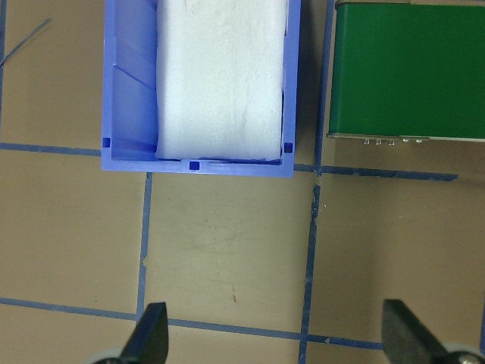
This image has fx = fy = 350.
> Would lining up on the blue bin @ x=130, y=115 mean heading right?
nope
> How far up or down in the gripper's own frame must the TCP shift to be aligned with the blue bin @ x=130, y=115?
Go 10.7 cm up.
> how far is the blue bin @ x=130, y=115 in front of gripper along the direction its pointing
Still 25.8 cm.
